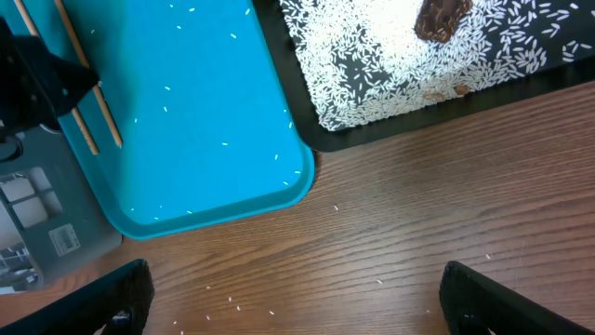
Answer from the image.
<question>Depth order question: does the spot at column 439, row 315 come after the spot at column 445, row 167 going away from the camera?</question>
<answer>yep</answer>
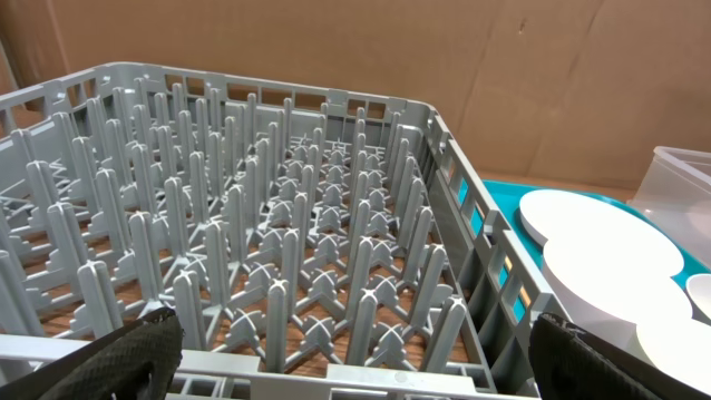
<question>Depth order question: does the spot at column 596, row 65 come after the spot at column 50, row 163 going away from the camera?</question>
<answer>yep</answer>
